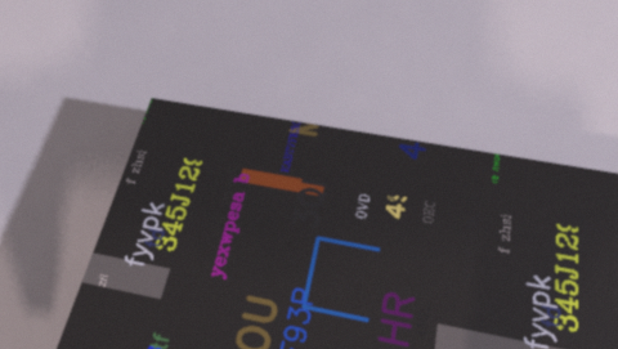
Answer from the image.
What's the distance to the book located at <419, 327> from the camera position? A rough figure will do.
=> roughly 15cm
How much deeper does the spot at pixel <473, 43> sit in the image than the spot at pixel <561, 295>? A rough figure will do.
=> roughly 6cm
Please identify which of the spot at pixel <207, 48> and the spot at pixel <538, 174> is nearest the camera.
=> the spot at pixel <538, 174>
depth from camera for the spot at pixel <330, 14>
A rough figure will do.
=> roughly 22cm
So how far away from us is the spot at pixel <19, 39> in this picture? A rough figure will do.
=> roughly 22cm
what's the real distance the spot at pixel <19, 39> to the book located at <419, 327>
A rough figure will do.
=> roughly 17cm
